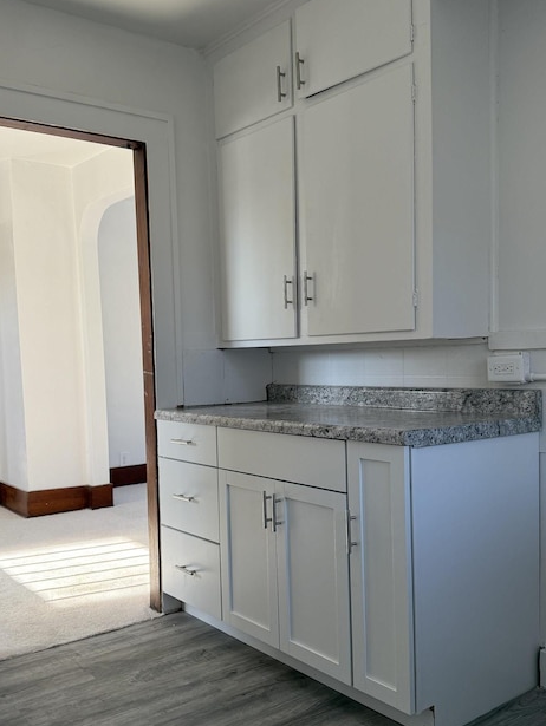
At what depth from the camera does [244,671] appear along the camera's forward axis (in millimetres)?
2362

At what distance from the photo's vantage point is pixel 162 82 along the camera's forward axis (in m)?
3.00

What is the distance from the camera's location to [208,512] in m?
2.62

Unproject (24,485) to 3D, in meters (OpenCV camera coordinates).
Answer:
(-1.79, 0.88, 4.97)

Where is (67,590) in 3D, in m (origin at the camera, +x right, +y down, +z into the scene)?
(-0.97, 1.08, 3.24)

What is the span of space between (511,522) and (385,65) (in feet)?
4.83

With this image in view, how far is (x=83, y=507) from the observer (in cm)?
514

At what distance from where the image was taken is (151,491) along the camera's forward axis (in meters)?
3.01

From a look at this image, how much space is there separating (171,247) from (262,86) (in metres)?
0.74

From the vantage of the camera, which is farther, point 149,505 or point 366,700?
point 149,505

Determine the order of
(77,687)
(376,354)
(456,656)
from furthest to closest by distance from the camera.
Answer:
1. (376,354)
2. (77,687)
3. (456,656)

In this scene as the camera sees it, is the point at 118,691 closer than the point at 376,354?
Yes

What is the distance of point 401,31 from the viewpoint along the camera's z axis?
2209 mm

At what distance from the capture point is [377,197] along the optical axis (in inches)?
90.8

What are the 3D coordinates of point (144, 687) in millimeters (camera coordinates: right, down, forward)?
(-424, 1076, 2259)

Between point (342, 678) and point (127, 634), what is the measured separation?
41.2 inches

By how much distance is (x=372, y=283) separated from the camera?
233cm

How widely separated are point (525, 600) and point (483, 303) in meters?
0.94

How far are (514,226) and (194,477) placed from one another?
145 cm

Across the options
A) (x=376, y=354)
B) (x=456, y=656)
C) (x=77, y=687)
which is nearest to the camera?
(x=456, y=656)

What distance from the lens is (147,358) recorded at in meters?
2.98

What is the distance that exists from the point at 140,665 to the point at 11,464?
3166 mm
